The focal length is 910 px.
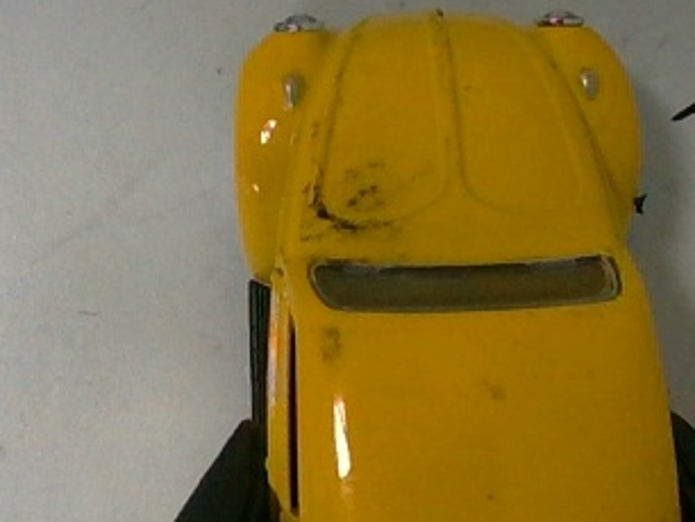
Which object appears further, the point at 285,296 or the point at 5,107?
the point at 5,107

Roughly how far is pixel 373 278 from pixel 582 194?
0.076ft

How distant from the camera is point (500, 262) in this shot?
8.7cm

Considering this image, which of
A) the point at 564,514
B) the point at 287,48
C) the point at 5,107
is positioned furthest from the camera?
the point at 5,107

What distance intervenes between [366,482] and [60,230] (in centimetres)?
6.1

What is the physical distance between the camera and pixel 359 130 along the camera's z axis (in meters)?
0.09

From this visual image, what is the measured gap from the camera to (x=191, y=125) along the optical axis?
11.8 cm

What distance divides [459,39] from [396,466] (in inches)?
1.80

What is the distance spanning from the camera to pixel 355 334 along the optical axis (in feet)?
0.26

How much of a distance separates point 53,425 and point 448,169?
0.202ft

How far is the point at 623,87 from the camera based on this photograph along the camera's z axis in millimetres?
102

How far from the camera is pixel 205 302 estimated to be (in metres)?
0.12

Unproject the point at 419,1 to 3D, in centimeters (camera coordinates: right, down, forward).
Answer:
(1.0, -3.5, 12.2)

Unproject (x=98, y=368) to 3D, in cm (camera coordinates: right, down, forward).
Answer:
(-3.2, 1.4, 11.5)

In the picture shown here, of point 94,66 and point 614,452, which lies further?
point 94,66

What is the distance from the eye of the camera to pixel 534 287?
0.283 ft

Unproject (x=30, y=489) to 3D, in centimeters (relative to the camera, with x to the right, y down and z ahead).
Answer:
(-4.0, 2.9, 11.4)

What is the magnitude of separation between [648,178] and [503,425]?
0.188ft

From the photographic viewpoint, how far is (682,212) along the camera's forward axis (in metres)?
0.12

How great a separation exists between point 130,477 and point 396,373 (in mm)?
50

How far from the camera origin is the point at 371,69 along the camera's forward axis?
94 millimetres

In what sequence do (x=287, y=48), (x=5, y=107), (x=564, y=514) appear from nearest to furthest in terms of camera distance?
(x=564, y=514), (x=287, y=48), (x=5, y=107)
